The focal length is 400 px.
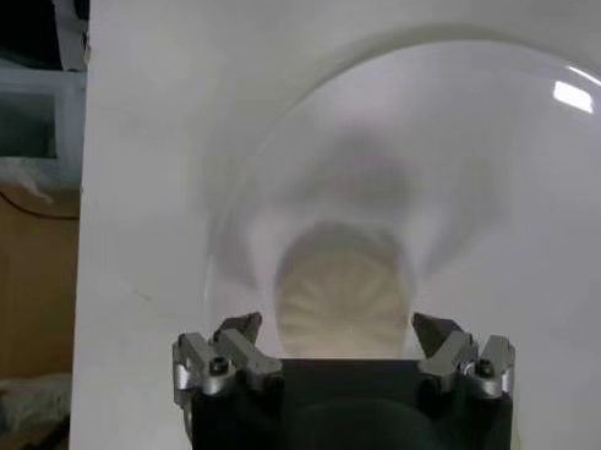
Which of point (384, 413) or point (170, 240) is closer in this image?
point (384, 413)

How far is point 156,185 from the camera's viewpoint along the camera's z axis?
0.270 m

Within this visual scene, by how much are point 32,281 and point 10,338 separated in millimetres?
144

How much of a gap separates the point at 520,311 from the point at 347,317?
0.116m

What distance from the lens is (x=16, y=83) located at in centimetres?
76.1

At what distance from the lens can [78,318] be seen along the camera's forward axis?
0.273 meters

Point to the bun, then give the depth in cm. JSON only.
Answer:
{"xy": [343, 294], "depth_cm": 26.6}

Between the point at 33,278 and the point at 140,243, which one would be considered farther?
the point at 33,278

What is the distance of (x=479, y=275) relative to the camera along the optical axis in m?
0.259

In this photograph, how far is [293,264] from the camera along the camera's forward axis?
0.851 feet

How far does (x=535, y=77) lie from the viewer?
235 mm

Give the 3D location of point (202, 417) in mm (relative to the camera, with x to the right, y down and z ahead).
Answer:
(-33, 65, 135)

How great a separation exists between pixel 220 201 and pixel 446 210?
0.487 feet

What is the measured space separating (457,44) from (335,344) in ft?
0.659

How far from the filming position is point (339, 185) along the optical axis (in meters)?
0.257

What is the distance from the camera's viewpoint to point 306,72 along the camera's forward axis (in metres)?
0.265

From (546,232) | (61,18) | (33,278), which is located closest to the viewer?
(546,232)

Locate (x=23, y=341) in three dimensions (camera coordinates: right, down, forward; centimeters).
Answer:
(-65.1, 27.6, 96.8)
